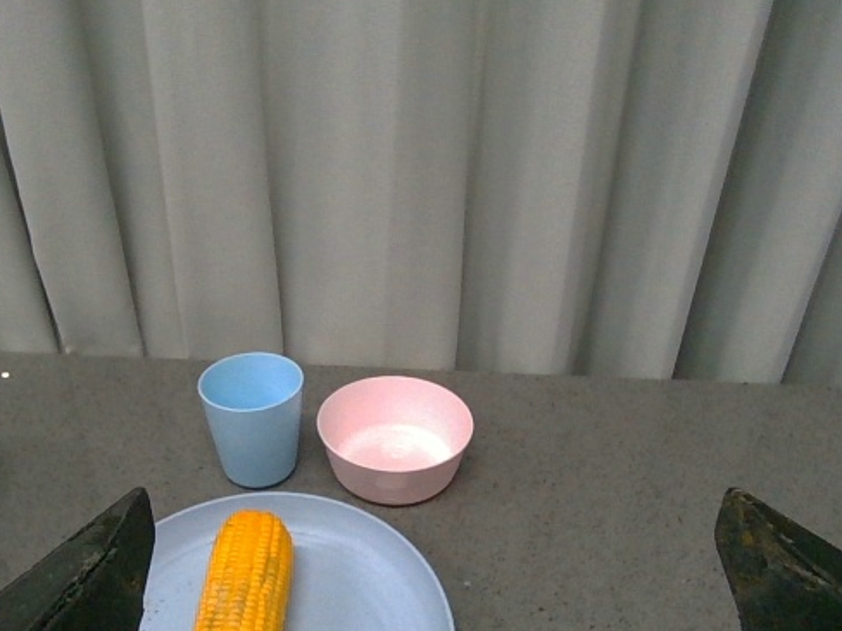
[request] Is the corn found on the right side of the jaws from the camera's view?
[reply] No.
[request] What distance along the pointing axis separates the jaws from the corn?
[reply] 6.6 in.
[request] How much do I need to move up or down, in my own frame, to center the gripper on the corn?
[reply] Down by 9.5 in.
